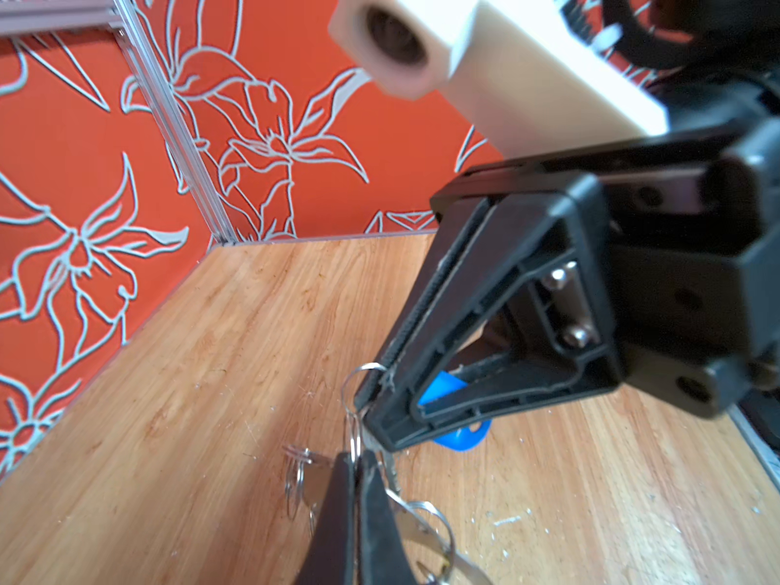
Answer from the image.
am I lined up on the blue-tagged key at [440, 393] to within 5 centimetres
yes
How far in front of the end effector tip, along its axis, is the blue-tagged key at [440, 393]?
0.019 metres
